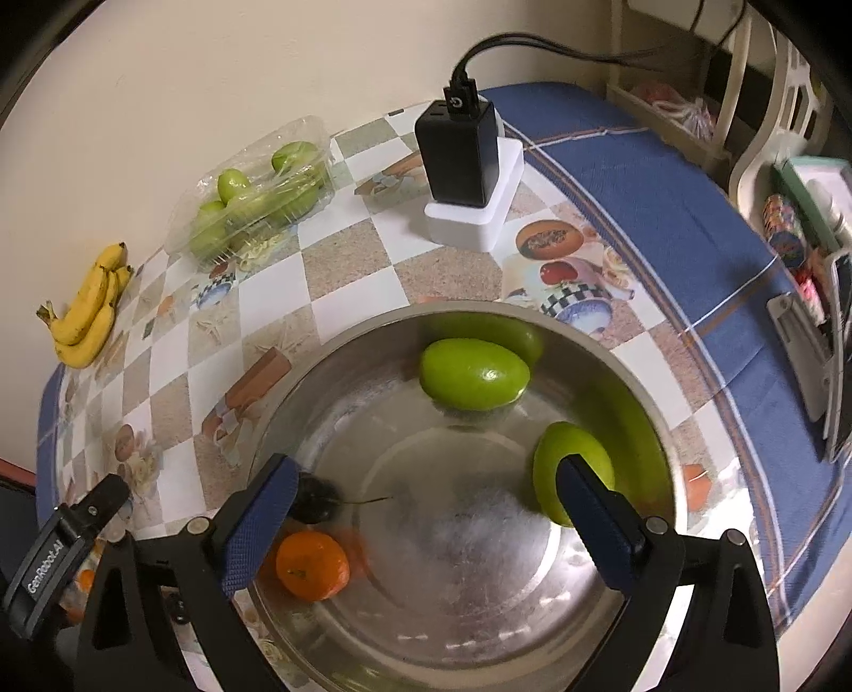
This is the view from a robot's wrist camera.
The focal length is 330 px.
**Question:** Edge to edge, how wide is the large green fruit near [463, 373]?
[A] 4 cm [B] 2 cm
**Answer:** [A]

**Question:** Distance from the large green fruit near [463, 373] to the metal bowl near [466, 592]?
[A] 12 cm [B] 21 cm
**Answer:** [A]

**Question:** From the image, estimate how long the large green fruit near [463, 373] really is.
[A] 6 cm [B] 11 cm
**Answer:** [A]

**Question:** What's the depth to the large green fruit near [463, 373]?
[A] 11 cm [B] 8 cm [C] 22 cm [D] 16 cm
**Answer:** [D]

